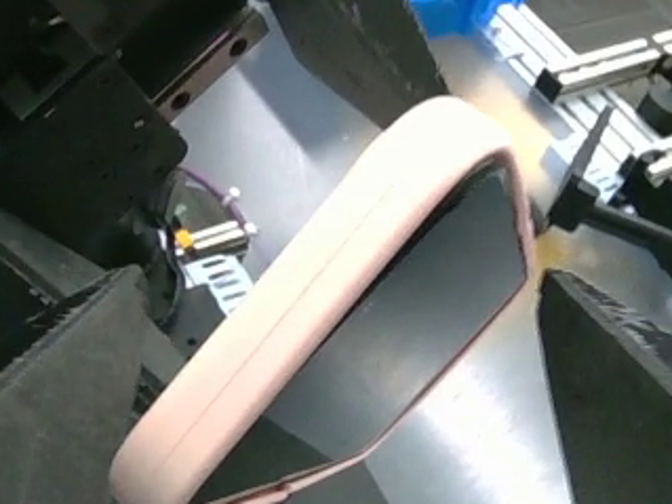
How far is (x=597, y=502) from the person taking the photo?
0.12 metres

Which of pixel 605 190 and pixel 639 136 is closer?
pixel 605 190

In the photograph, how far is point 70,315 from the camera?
11.8 cm

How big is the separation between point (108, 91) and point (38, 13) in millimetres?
23

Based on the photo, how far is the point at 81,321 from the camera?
0.388 feet

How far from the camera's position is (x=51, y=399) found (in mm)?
107

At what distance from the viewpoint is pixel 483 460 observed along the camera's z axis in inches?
21.76

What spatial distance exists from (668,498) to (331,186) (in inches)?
23.42

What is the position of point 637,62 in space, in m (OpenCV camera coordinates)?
(0.327, -0.206, 0.878)

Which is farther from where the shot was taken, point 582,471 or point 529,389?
point 529,389

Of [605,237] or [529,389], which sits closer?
[529,389]

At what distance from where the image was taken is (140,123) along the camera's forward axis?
190 mm

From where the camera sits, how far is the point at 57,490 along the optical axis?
0.360 ft

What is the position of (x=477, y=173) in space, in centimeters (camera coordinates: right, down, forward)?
(2.0, -1.1, 11.8)

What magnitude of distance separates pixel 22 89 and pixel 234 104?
0.55 m

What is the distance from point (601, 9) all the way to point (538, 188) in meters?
2.30

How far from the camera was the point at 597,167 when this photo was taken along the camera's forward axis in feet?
2.53

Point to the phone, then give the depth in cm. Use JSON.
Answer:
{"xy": [344, 325], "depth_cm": 12.2}
